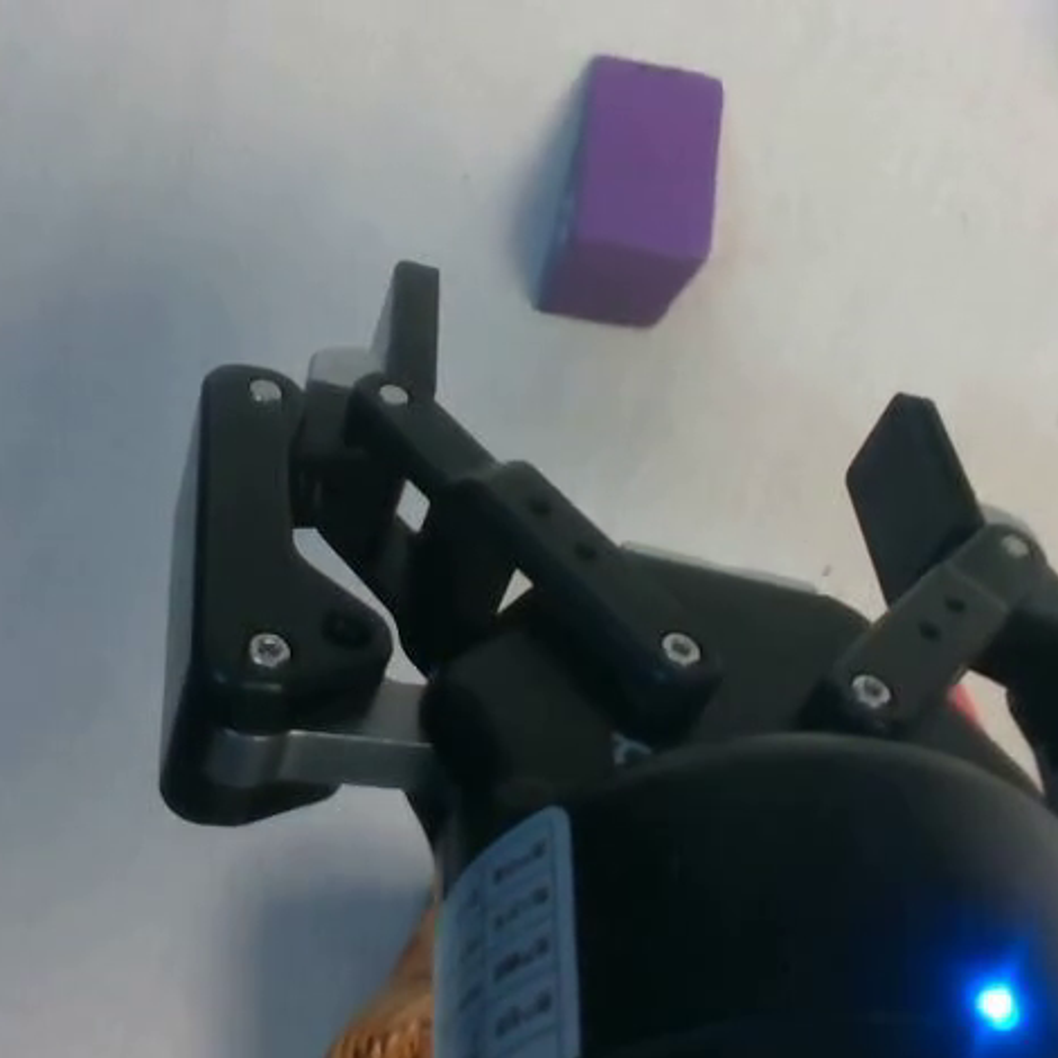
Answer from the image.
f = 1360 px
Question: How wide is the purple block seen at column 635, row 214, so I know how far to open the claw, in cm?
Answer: 3.1 centimetres

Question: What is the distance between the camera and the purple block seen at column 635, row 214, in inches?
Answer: 11.3 inches

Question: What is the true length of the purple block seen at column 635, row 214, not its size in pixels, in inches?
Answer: 2.3 inches

